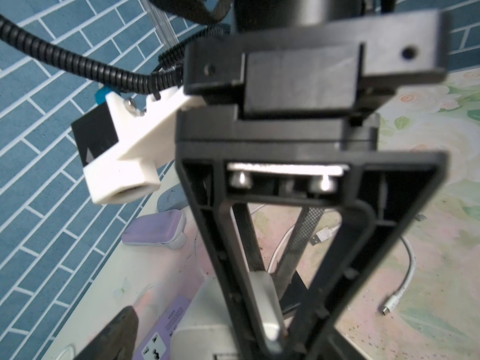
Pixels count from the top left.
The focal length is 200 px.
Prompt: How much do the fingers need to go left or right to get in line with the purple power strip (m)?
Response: 0.076 m left

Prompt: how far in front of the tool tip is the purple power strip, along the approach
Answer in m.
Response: about 0.126 m

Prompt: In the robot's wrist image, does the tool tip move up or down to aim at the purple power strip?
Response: down

